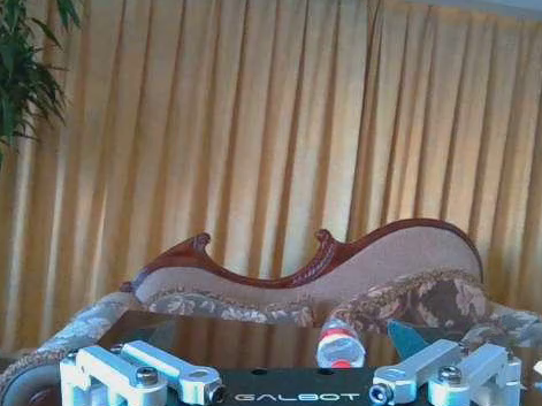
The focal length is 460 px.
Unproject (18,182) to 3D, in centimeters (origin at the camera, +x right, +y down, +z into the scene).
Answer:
(-139.8, -11.5, 247.4)

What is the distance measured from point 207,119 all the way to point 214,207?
0.508m

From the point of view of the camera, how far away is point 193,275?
201.1 centimetres

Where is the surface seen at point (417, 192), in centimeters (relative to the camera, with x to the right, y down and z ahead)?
(88.8, -6.1, 278.8)

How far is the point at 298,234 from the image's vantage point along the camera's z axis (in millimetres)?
2663

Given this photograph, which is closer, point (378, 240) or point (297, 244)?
point (378, 240)

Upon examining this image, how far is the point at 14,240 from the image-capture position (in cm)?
245.6

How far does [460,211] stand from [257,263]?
4.254 feet

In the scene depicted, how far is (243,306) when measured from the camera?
73.87 inches

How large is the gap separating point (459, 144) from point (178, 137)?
1.695 meters

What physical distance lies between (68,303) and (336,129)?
1.839m

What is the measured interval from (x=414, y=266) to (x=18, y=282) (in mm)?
2097

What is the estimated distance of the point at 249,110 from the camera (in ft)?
8.652

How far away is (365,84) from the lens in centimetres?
271.5

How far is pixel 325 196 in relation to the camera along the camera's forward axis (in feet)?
8.831

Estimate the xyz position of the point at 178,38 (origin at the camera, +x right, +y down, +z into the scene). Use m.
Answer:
(-0.523, -0.931, 2.594)

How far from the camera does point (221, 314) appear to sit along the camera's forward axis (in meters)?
1.793

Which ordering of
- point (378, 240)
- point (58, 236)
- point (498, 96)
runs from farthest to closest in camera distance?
point (498, 96)
point (58, 236)
point (378, 240)

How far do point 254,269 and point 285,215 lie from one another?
1.195 ft

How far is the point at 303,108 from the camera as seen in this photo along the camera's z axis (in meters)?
2.674

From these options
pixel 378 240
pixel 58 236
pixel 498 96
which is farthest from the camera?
pixel 498 96

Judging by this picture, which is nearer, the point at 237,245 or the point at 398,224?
the point at 398,224
